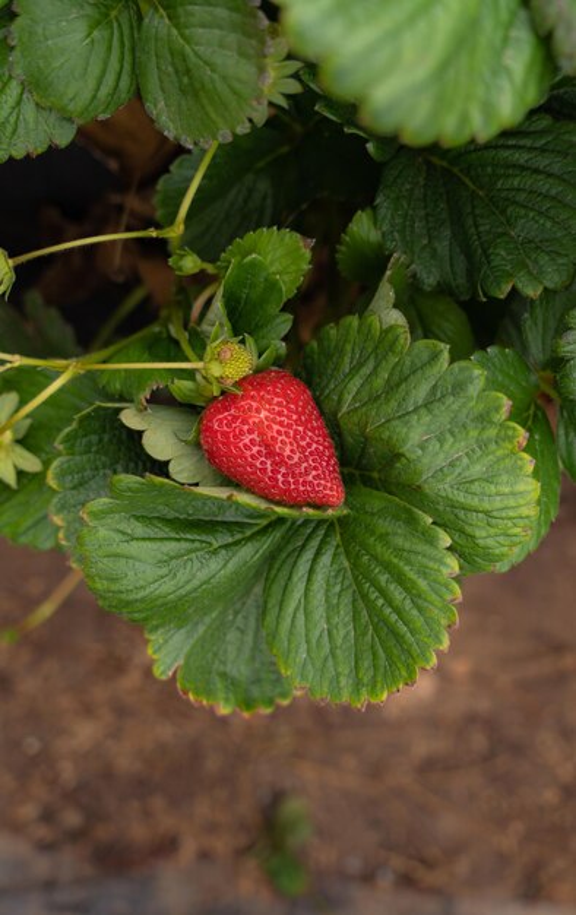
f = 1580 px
Guess how far the red ripe strawberry seen at (274, 440) is from the lens.
15.6 inches
What's the range from the camera to the spot at pixel (227, 114)?
15.3 inches
Guess how far the green calyx of strawberry seen at (218, 370) is from the lens.
15.5 inches
So how far away from us is the green stem seen at (88, 243) in this picture?
17.2 inches
Let me know the depth of the green leaf seen at (424, 436).
15.8 inches
How far into the scene is the spot at pixel (183, 458), counting from the camera?
16.2 inches
Looking at this photo, what's the depth of the spot at pixel (217, 129)?
15.4 inches
How long would a straight line from the green leaf seen at (424, 436) to the red ripe strawberry seen at (274, 440) be?
1.5 inches
